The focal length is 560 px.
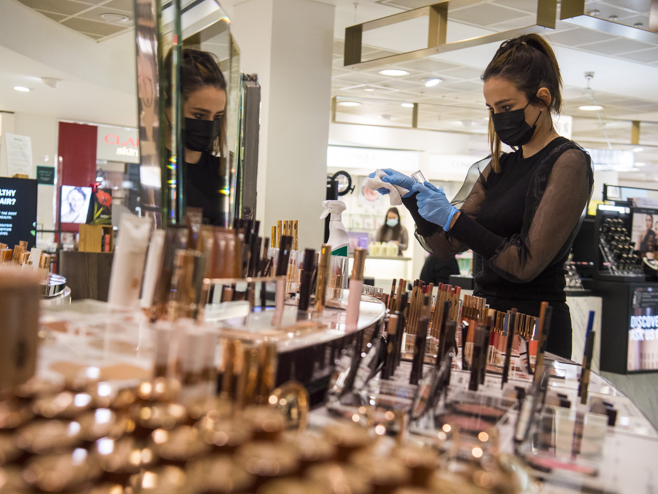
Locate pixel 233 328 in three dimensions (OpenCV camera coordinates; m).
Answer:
(-0.17, 0.15, 1.00)

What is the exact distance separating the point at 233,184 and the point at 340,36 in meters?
4.72

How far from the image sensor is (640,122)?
911 centimetres

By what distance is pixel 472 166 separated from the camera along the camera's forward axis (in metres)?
2.43

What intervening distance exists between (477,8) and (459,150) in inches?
209

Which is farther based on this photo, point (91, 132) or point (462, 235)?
point (91, 132)

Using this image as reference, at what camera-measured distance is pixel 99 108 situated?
9.09 metres

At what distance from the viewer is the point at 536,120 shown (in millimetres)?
1989

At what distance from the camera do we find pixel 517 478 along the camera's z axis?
617mm

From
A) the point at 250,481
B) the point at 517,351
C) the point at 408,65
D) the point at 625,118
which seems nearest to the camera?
the point at 250,481

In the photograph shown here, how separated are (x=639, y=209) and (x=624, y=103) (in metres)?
4.15

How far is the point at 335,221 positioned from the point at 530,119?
0.78 metres

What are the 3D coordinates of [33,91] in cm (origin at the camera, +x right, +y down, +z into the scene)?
(-419, -221, 792)

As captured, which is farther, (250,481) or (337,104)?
(337,104)

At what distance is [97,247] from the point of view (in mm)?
2020

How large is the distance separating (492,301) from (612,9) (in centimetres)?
424

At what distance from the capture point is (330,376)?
1.04 meters

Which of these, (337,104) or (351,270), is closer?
(351,270)

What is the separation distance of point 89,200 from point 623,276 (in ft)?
22.6

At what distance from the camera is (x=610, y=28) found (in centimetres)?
385

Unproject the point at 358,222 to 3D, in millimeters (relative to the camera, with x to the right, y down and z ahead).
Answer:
(594, -492, 11156)

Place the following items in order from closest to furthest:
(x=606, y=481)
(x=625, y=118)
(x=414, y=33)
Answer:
1. (x=606, y=481)
2. (x=414, y=33)
3. (x=625, y=118)

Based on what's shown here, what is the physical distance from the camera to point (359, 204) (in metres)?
11.1
